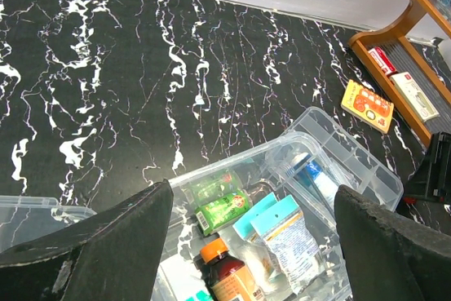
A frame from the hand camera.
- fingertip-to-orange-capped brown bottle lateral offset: left by 1 cm
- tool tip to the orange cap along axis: 6 cm
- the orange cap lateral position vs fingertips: left by 4 cm
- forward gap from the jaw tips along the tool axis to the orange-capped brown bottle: 1 cm
